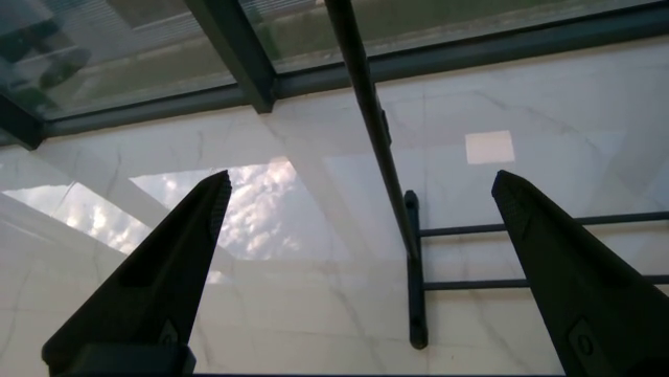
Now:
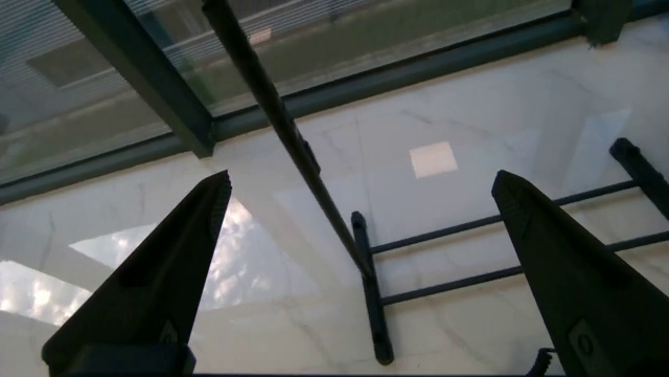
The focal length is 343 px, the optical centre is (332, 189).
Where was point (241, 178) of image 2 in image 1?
[295, 139]
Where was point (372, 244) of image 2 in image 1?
[422, 227]
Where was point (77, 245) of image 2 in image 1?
[138, 180]
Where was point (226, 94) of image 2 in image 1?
[290, 52]
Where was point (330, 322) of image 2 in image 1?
[368, 295]
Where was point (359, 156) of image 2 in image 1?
[421, 133]
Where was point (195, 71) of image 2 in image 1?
[264, 25]
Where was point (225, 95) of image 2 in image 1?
[289, 53]
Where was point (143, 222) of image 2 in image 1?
[200, 167]
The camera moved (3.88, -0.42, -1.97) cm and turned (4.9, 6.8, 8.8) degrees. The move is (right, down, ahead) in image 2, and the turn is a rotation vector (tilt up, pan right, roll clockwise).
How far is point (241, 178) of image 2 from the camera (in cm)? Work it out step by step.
Same point in image 1: (295, 139)
Lens distortion: small
With the camera's turn undone = (295, 139) rotated by (-4.9, -6.8, -8.8) degrees = (249, 177)
Disparity in x = 249 - 241 = 8 px, too small to triangulate
Depth ≈ 122.8 cm
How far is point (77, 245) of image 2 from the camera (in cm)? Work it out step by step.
Same point in image 1: (138, 180)
Lens distortion: small
With the camera's turn undone = (138, 180) rotated by (-4.9, -6.8, -8.8) degrees = (82, 245)
Disparity in x = 82 - 77 = 5 px, too small to triangulate
Depth ≈ 128.0 cm
